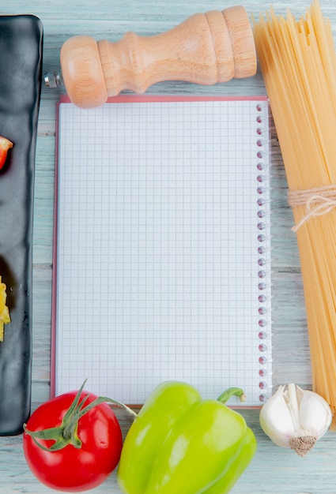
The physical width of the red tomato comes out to 62 mm.
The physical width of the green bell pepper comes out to 83 mm.
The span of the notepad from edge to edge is 145 mm.
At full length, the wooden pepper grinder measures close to 126 mm.
